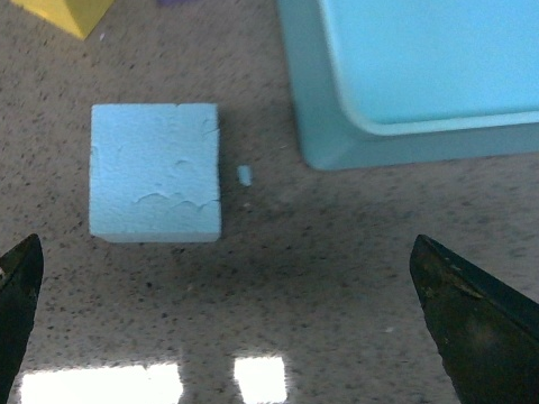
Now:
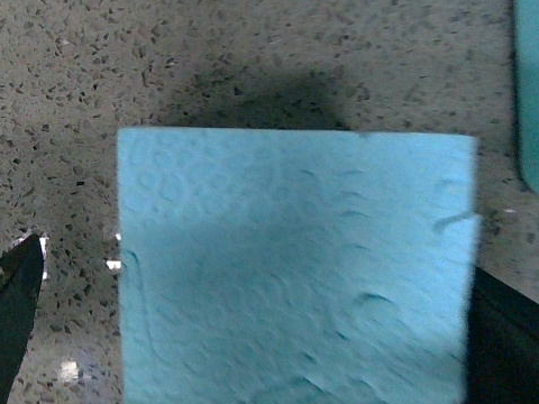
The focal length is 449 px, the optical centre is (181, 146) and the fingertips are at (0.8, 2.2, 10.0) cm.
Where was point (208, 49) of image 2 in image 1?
[145, 100]
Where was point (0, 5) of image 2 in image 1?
[47, 86]
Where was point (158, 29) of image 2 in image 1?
[121, 95]
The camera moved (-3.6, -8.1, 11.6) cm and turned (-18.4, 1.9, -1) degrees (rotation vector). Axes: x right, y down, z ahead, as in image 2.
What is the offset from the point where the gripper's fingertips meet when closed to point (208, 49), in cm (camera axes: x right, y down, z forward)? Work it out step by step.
Match in image 1: (145, 100)
Lens distortion: small
Corrected for the turn = (145, 100) rotated by (18.4, -1.9, 1) degrees = (128, -58)
Shift in y = -58 - 49 = -107 px
Pixels from centre = -58 - 146 = -204 px
Depth = (focal length * move down - pixels from centre * move ahead) / shift = (449 * (-8.1) - (-204) * 11.6) / (-107) = (-3636.9 - (-2366.4)) / (-107) = -1270.5 / (-107) = 11.9 cm
Right of the camera = (x - centre x) * depth / focal length = (208 - 181) * 11.9 / 449 = 0.7 cm
Down from the camera = (y - centre y) * depth / focal length = (49 - 146) * 11.9 / 449 = -2.6 cm
From the fingertips = (right, down, depth) - fingertips = (0.7, -2.6, 11.9) - (0.8, 2.2, 10.0) = (-0.1, -4.8, 1.9) cm
Between the fingers? no
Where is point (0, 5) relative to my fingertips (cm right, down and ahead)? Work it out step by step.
Match in image 1: (47, 86)
Lens distortion: small
Corrected for the turn = (47, 86) rotated by (18.4, -1.9, 1) degrees = (18, -78)
Shift in y = -78 - 5 = -83 px
Pixels from centre = -78 - 146 = -224 px
Depth = (focal length * move down - pixels from centre * move ahead) / shift = (449 * (-8.1) - (-224) * 11.6) / (-83) = (-3636.9 - (-2598.4)) / (-83) = -1038.5 / (-83) = 12.5 cm
Right of the camera = (x - centre x) * depth / focal length = (0 - 181) * 12.5 / 449 = -5.0 cm
Down from the camera = (y - centre y) * depth / focal length = (5 - 146) * 12.5 / 449 = -3.9 cm
From the fingertips = (right, down, depth) - fingertips = (-5.0, -3.9, 12.5) - (0.8, 2.2, 10.0) = (-5.8, -6.1, 2.5) cm
Between the fingers? no
